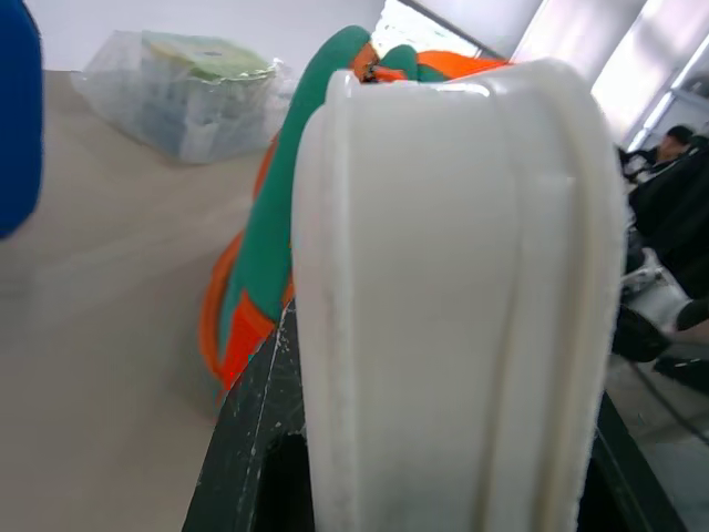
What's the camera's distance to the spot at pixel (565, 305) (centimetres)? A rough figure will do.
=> 6 centimetres
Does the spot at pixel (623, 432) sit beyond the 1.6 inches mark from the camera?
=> Yes
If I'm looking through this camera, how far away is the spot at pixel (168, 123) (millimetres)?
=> 523 millimetres
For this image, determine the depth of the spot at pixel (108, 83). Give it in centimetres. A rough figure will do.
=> 52 centimetres
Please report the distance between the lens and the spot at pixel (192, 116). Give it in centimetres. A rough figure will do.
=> 52 centimetres
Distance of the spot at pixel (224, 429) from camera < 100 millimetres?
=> Yes
